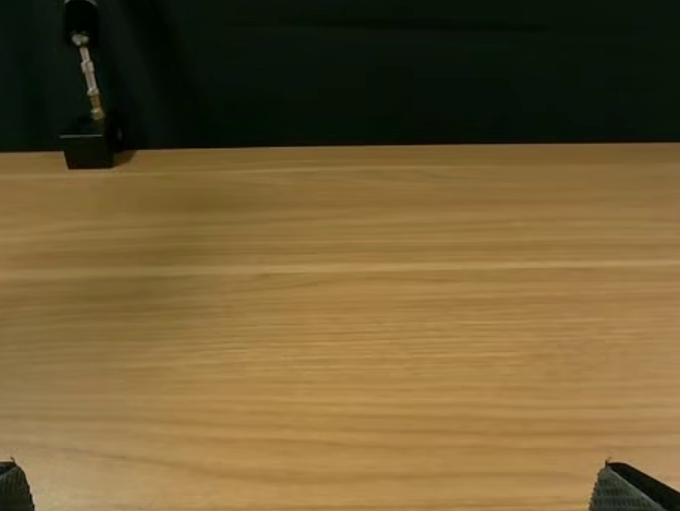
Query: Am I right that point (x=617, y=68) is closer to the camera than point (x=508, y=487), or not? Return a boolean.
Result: false
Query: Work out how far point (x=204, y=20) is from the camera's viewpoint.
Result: approximately 64.4 cm
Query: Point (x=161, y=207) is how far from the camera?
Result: approximately 49.7 cm
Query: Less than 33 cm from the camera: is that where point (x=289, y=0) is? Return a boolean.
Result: false
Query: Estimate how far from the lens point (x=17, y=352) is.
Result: approximately 33.8 cm
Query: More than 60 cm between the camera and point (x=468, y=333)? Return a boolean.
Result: false
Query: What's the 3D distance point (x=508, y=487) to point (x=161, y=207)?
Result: approximately 36.0 cm
